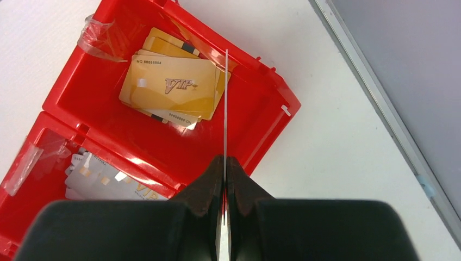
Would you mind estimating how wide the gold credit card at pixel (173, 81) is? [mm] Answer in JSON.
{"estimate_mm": 52}
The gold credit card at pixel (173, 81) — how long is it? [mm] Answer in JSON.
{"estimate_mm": 85}
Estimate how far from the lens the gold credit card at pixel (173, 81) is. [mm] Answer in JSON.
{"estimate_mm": 238}
